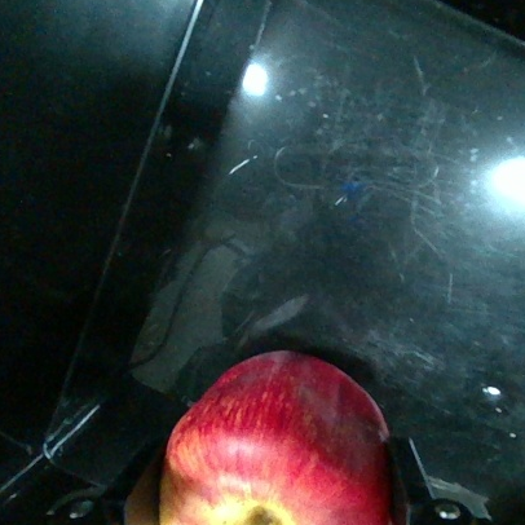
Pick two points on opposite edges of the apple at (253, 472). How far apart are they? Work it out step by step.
Actual size ≈ 6.3 cm
Endpoints: (162, 472), (388, 472)
Apparent size = 388 - 162 = 226 px
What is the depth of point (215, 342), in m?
0.188
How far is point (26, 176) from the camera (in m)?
0.124
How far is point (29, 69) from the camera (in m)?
0.109
